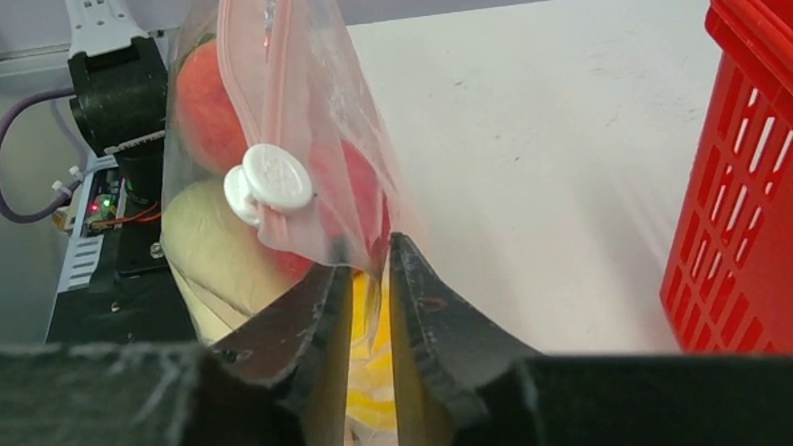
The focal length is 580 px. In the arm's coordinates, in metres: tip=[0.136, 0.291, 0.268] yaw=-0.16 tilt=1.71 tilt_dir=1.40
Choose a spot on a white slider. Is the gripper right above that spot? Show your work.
White slider: pixel (268, 187)
Going straight down, the gripper lands: below the picture
Error right in the picture: about -0.022 m
Error up in the picture: about 0.000 m
Picture right, in the arm's axes = (cos(yaw), sin(yaw)) = (cos(-0.16), sin(-0.16)) = (0.987, -0.159)
Picture up, in the arm's axes = (-sin(yaw), cos(yaw)) = (0.159, 0.987)
Move = error right * picture right + error up * picture up = -0.022 * (0.987, -0.159) + 0.000 * (0.159, 0.987) = (-0.022, 0.003) m
Target = tip + move = (0.136, 0.291) + (-0.022, 0.003) = (0.114, 0.294) m
Distance to move = sqrt((-0.022)^2 + 0.003^2) = 0.022 m
Lined up (within 0.02 m)? 0.022 >= 0.02, so no
